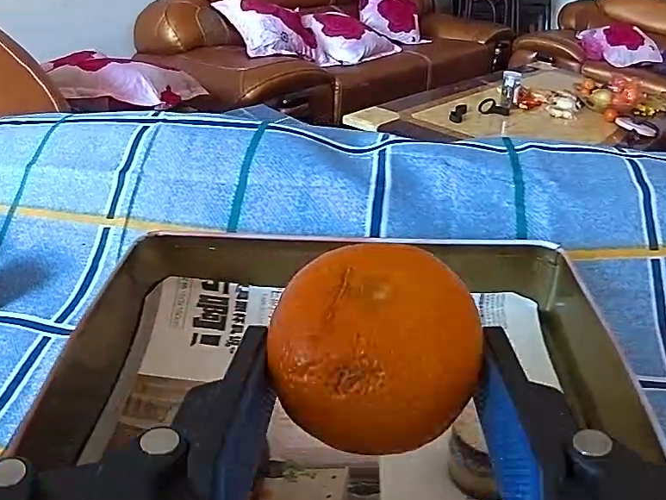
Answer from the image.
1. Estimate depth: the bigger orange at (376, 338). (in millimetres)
96 millimetres.
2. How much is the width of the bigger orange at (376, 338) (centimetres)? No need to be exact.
4 centimetres.
